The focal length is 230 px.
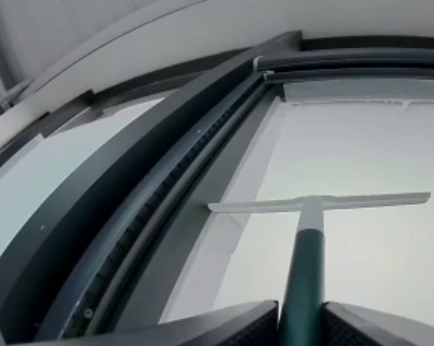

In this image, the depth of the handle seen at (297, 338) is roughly 3.2 inches.
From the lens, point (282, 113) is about 18.3 inches away.
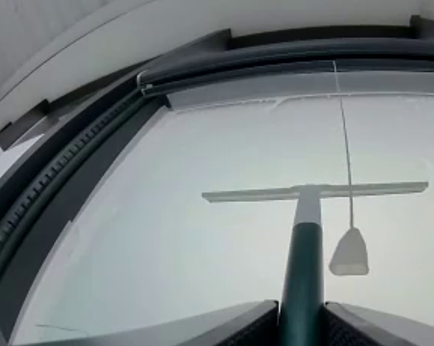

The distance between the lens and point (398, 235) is 6.2 inches.
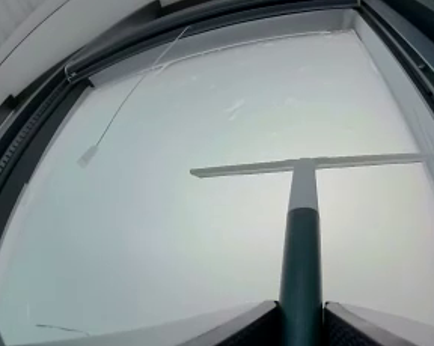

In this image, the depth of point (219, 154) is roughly 11.8 inches.
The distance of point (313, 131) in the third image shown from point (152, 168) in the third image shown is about 8.8 inches.
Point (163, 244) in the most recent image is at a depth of 9.8 inches.
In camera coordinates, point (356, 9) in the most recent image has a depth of 14.2 inches.
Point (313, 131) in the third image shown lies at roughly 10.3 inches from the camera.
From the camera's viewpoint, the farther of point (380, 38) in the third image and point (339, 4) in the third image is point (339, 4) in the third image.
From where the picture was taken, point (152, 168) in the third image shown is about 13.3 inches away.
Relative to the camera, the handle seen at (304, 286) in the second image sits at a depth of 3.9 inches.
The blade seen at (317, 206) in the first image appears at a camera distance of 5.6 inches.
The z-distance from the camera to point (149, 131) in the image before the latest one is 21.1 inches.
